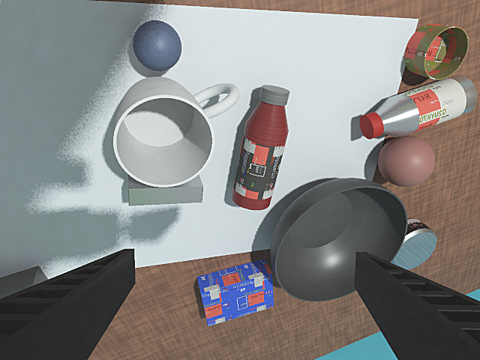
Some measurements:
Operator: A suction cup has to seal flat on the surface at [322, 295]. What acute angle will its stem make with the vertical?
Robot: 86 degrees.
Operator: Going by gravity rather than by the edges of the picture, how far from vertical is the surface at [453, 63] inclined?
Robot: 0 degrees.
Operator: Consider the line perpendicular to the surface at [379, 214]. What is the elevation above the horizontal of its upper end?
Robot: 40 degrees.
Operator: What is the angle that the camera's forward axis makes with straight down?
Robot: 34 degrees.
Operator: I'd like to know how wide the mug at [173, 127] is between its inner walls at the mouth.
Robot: 0.079 m.
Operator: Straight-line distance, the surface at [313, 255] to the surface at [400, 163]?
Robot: 0.191 m.
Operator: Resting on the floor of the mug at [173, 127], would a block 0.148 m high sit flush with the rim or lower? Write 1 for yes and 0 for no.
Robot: 0
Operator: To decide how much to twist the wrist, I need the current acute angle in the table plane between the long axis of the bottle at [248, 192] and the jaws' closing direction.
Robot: 79 degrees.
